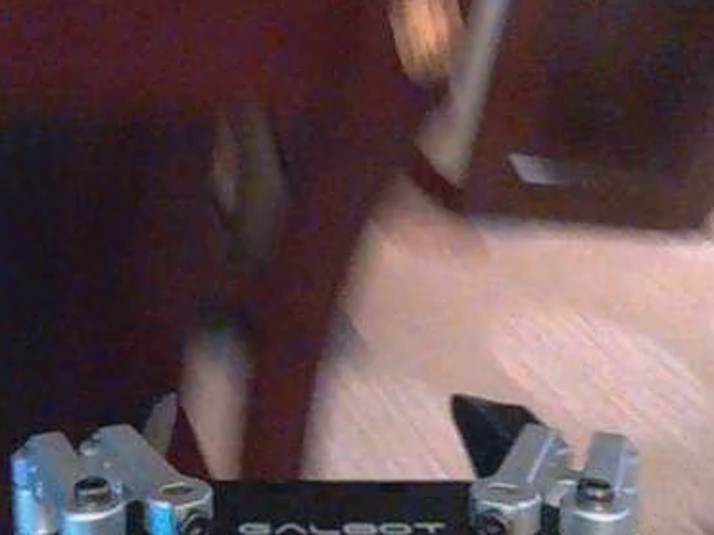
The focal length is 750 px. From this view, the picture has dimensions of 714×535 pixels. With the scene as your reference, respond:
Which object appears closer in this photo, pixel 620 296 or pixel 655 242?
pixel 620 296

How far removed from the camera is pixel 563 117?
82.44 inches

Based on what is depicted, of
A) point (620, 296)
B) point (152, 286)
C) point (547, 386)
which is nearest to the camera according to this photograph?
point (152, 286)

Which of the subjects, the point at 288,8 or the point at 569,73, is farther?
the point at 569,73

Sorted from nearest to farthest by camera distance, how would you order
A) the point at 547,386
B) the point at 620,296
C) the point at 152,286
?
the point at 152,286
the point at 547,386
the point at 620,296

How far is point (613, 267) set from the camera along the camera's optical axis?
6.842ft

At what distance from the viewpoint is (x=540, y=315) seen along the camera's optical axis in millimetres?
1738

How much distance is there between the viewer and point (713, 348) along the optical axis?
1.782 meters

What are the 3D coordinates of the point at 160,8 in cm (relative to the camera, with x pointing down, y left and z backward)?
(-12.6, 9.5, -35.2)

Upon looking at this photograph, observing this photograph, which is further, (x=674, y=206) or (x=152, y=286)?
(x=674, y=206)

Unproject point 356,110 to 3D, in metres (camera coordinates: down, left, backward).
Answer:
(-0.090, 0.001, -0.430)

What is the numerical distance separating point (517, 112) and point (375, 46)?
1.721m

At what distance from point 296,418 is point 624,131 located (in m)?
1.826

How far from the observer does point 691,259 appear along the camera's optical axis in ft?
7.393

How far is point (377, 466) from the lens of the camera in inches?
45.90

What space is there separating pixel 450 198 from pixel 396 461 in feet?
3.692

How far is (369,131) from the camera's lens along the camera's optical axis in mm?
453

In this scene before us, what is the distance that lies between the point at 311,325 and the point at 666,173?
1.975m

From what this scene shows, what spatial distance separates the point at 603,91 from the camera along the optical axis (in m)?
2.090

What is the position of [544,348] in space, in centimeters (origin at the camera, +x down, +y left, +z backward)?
(16.7, -38.5, -161.5)

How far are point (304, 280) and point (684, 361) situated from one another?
138.5cm

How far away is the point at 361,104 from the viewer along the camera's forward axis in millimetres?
429

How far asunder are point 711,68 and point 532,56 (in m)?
0.545
